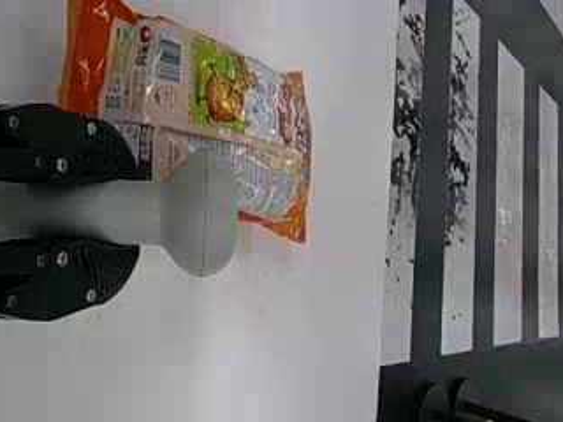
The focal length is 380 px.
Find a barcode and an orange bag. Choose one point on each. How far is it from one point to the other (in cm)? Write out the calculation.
Barcode: pixel (169, 48), depth ≈ 27.1 cm
Orange bag: pixel (187, 95), depth ≈ 27.5 cm
Offset in the image plane ≈ 3.5 cm
Depth offset = 27.5 - 27.1 = 0.4 cm
Straight-line distance = √(offset in the image plane² + depth offset²) = √(3.5² + 0.4²) = 3.5 cm
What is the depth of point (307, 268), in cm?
43.9
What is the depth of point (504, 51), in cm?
292.2
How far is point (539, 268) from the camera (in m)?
3.230
